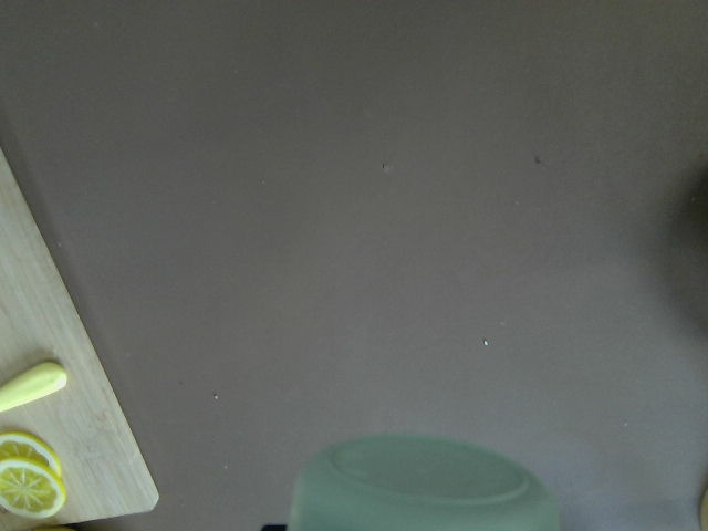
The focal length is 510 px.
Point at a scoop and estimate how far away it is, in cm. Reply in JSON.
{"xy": [45, 378], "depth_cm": 36.6}
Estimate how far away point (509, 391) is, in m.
0.375
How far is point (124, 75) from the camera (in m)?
0.312
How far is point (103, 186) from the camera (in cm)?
33.6
